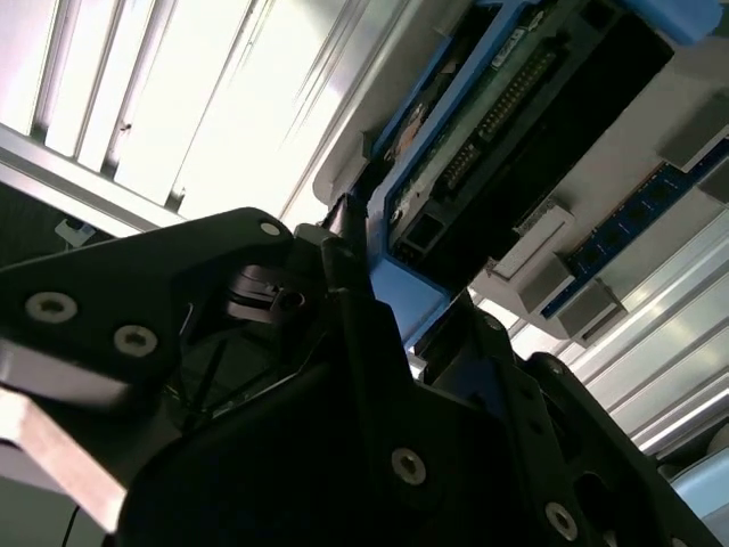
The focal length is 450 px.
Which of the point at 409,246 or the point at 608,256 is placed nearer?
the point at 409,246

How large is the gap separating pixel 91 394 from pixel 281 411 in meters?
0.027

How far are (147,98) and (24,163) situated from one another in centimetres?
8.8

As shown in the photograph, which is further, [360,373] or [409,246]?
[409,246]

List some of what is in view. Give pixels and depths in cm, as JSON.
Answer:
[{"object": "blue bracket", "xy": [400, 285], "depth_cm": 11.8}]

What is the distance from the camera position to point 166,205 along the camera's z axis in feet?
0.911

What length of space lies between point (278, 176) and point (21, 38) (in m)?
0.145

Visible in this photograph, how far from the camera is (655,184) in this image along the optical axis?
0.244 metres

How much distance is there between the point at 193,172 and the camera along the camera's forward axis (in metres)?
0.265

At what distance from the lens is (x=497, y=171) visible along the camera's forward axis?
103 mm

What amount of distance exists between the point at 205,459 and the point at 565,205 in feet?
0.825

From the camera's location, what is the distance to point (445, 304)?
0.389ft

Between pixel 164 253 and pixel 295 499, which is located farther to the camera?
pixel 164 253

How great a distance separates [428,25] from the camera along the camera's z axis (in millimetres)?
219

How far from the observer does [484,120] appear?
10.3 cm

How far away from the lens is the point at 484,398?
0.309ft

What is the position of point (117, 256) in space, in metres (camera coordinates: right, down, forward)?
(-0.044, -0.002, 0.081)

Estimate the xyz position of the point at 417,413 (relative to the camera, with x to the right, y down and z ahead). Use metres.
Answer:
(0.009, 0.023, 0.074)
